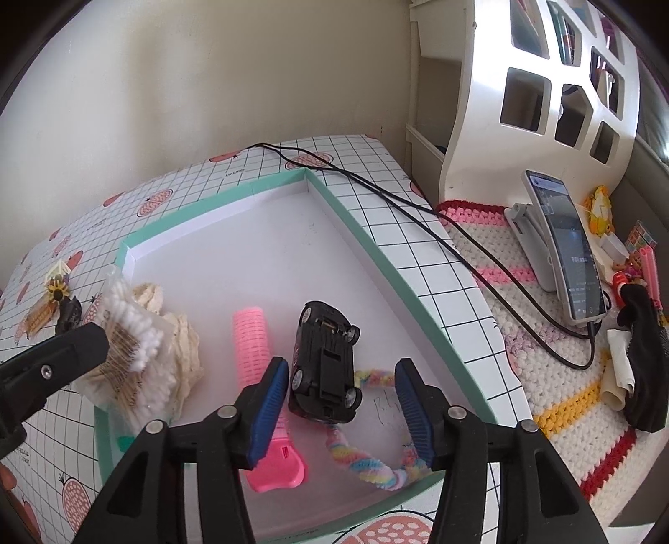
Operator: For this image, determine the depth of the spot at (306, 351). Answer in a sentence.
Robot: It's about 12.2 centimeters away.
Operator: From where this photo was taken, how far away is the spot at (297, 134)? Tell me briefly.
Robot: Somewhere near 43.6 centimeters.
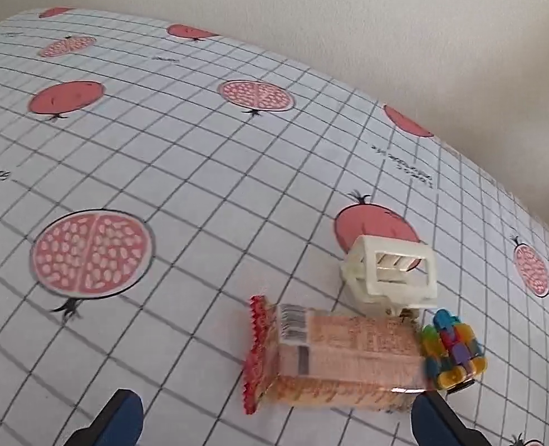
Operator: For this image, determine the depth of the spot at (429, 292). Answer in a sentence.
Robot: It's about 17.3 centimeters away.
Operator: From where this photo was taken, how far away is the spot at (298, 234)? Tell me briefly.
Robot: Somewhere near 21.0 centimeters.
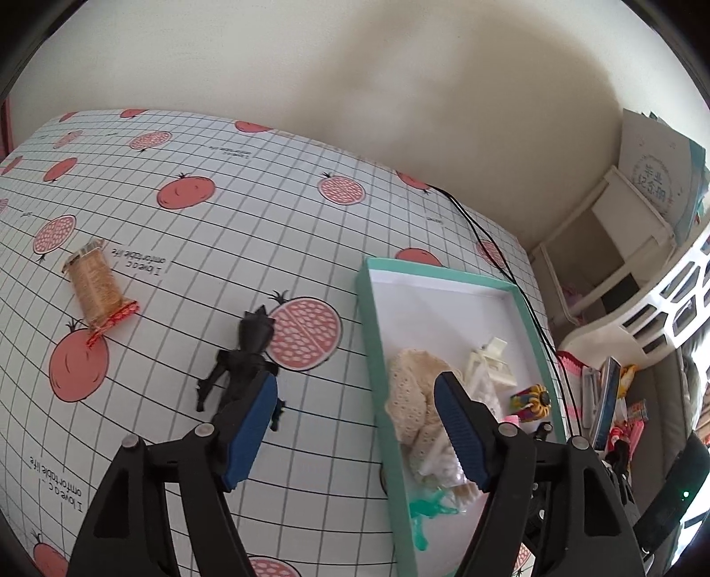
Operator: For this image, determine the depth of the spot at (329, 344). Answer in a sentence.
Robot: It's about 22.0 centimeters away.
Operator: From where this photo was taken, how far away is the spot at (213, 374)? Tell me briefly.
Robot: Somewhere near 15.6 centimeters.
